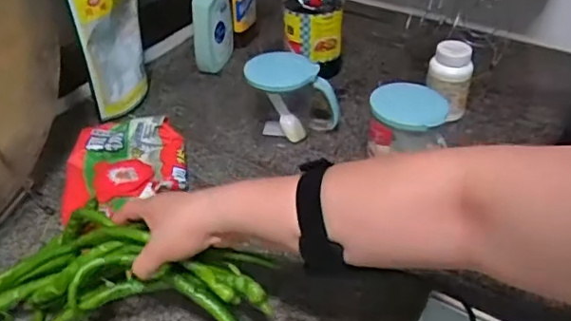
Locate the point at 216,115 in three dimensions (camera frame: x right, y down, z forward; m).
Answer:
(-0.109, -0.071, 0.884)

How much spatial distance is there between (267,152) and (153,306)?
0.893 ft

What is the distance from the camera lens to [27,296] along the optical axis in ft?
1.795

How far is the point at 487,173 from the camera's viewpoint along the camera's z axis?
0.352 metres

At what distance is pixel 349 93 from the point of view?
36.13 inches

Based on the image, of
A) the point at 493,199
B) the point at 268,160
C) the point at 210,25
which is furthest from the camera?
the point at 210,25

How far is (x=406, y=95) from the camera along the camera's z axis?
698 millimetres

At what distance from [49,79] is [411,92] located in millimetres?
442

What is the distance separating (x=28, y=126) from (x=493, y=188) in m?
0.528

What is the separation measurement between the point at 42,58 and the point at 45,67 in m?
0.012

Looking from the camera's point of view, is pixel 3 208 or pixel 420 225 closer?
pixel 420 225

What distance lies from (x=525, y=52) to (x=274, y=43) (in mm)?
457

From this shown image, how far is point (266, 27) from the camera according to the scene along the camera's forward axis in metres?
1.076

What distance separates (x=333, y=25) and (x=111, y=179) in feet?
1.333

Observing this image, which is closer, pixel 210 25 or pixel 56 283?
pixel 56 283

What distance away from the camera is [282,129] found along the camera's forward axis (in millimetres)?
803

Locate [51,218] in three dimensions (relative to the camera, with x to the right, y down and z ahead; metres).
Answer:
(-0.283, 0.070, 0.690)

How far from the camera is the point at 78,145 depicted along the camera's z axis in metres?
0.757

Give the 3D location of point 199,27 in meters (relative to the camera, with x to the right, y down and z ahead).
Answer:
(-0.140, -0.216, 0.903)

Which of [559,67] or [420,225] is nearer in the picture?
[420,225]

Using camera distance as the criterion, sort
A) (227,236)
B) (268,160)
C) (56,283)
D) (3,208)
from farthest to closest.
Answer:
(268,160)
(3,208)
(56,283)
(227,236)

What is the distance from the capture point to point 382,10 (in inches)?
46.17

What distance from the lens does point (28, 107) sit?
2.141 feet
